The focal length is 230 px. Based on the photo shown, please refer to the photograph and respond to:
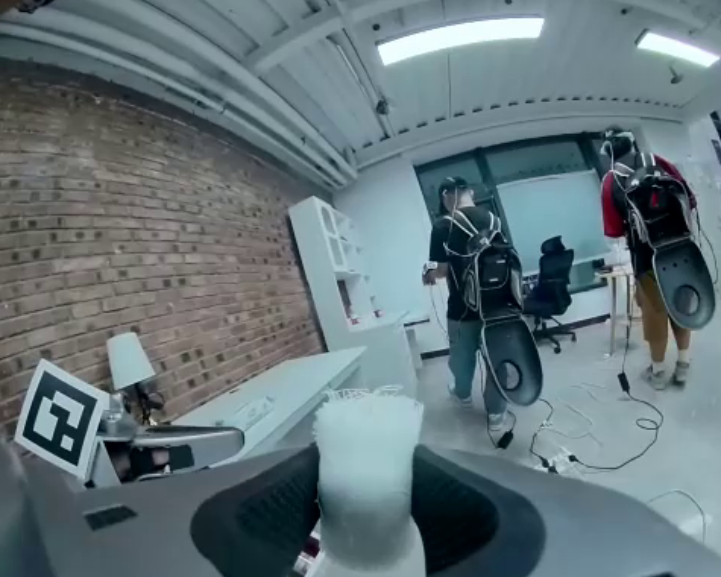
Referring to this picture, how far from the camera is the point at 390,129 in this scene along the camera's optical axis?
287.3 centimetres

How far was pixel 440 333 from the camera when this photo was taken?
10.166 feet

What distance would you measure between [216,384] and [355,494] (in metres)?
1.256

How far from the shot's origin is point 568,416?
999 millimetres

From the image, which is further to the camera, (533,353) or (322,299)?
(322,299)

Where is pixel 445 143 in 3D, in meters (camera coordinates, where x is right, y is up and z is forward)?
(1.136, 2.028, 2.895)

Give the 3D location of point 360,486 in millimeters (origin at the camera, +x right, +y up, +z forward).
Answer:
(0, -88, 79)

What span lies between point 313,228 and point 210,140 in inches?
42.19

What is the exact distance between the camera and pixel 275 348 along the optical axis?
150.7 cm

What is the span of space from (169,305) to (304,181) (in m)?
2.239

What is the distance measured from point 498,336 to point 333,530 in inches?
50.29

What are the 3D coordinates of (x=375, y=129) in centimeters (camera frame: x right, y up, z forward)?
(19.1, 211.8, 284.5)

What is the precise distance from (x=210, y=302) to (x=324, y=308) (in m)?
1.011

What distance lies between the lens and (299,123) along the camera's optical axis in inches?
73.31

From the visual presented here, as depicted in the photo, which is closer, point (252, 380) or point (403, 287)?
point (252, 380)

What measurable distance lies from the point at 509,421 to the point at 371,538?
1.681 meters

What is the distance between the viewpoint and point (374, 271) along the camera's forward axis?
3152 mm

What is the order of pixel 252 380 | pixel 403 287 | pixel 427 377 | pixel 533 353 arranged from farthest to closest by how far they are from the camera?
pixel 403 287 > pixel 427 377 > pixel 252 380 > pixel 533 353

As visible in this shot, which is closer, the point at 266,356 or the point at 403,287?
the point at 266,356

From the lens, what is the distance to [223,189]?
1460 millimetres

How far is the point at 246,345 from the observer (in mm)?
1280

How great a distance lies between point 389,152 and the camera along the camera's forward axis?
3.019 m

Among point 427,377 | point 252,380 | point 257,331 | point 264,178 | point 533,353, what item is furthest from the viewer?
point 427,377
